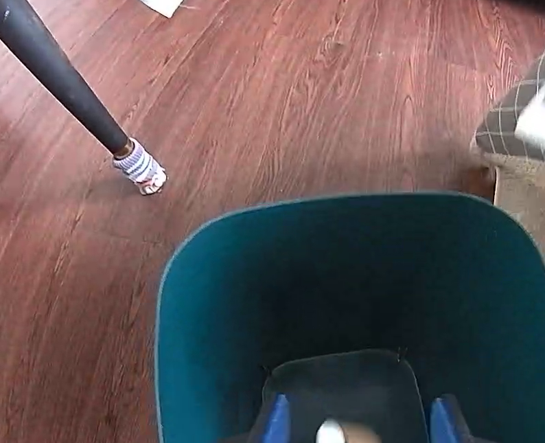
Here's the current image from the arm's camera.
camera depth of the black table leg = 45cm
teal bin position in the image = (360, 267)
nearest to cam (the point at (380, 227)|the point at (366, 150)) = the point at (380, 227)
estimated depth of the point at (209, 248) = 25cm
